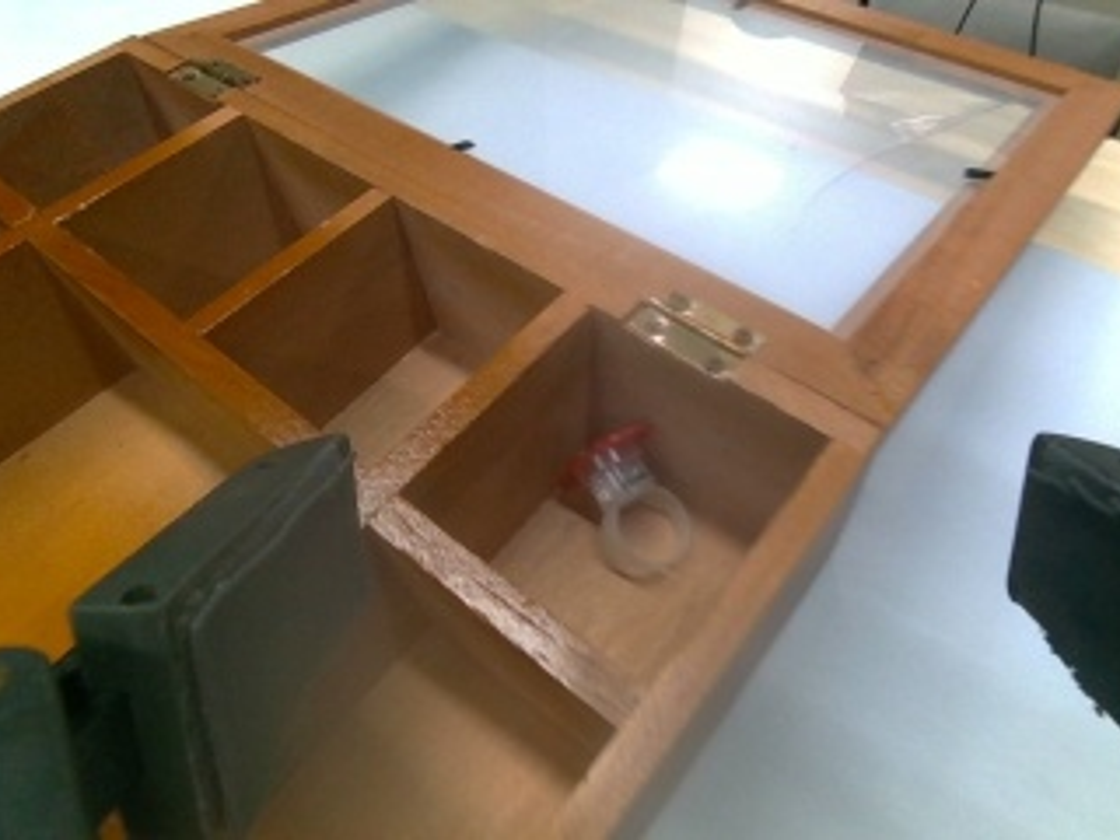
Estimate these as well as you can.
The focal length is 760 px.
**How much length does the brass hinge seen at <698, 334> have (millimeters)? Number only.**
25

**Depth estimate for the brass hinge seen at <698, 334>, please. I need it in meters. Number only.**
0.16

